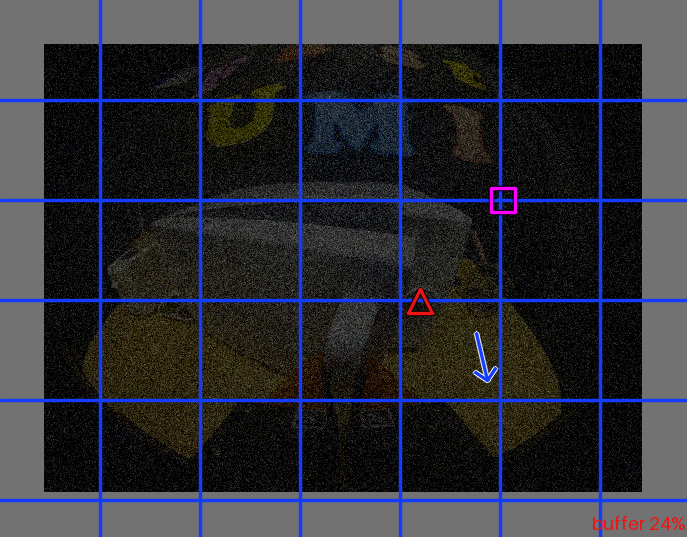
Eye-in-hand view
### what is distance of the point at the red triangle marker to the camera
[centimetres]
21.1 cm

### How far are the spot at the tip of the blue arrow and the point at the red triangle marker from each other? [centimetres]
21.9 cm

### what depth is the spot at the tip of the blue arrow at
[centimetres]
21.4 cm

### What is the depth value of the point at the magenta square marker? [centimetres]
49.2 cm

